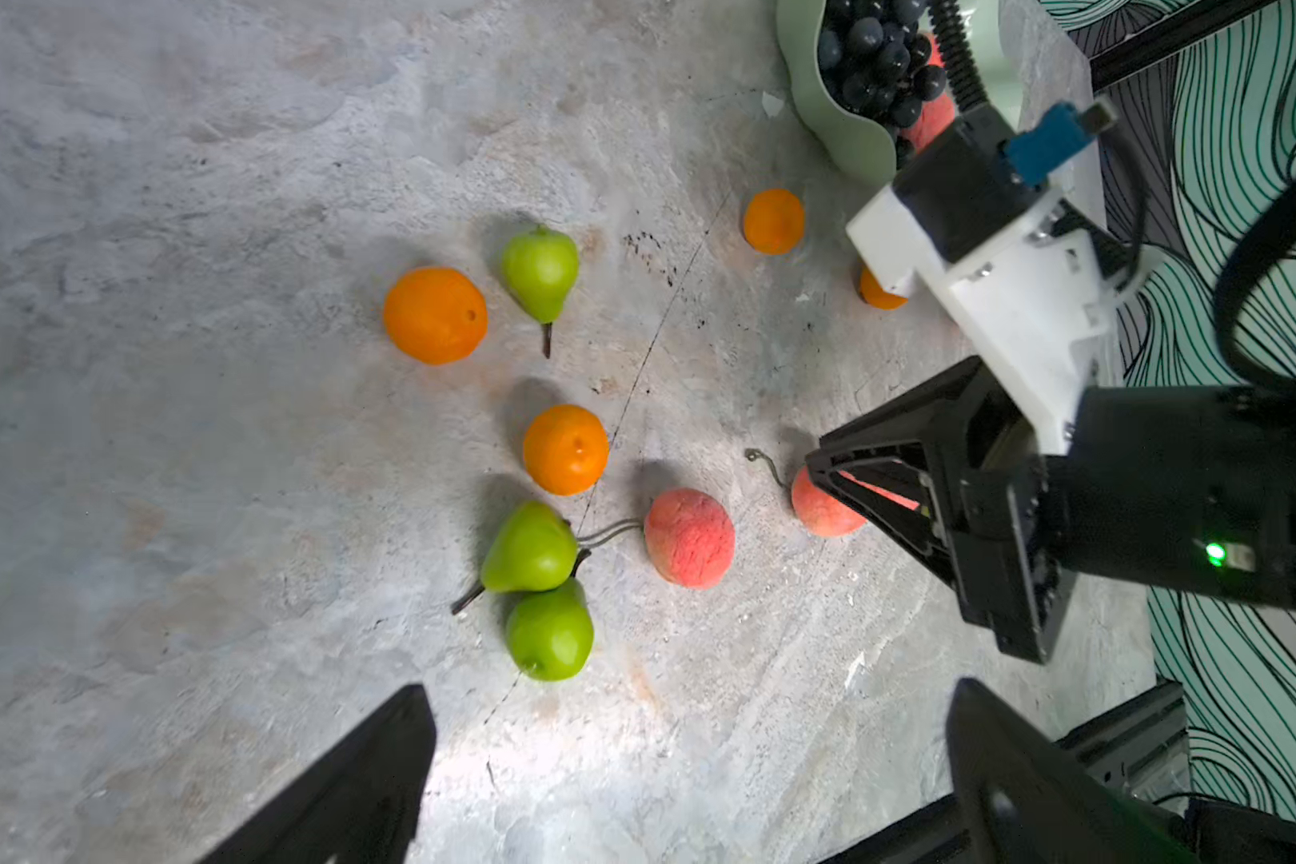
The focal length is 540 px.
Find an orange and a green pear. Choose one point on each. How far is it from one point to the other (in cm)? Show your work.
Orange: pixel (434, 306), depth ≈ 17.6 cm
Green pear: pixel (552, 622), depth ≈ 18.8 cm
Difference across the image ≈ 10.7 cm
Depth difference = 18.8 - 17.6 = 1.2 cm
Distance = √(difference across the image² + depth difference²) = √(10.7² + 1.2²) = 10.8 cm
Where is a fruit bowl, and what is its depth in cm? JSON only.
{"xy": [855, 139], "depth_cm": 29.3}
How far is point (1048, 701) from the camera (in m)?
0.436
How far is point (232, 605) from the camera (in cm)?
16.1
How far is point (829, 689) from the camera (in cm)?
29.7
